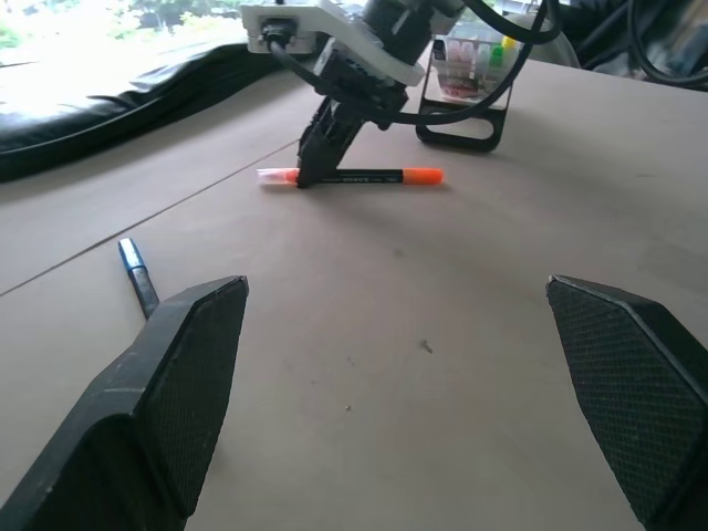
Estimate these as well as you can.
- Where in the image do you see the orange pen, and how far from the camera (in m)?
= (365, 175), 0.33 meters
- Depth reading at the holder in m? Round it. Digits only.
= 0.39
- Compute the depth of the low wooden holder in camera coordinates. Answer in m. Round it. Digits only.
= Not found
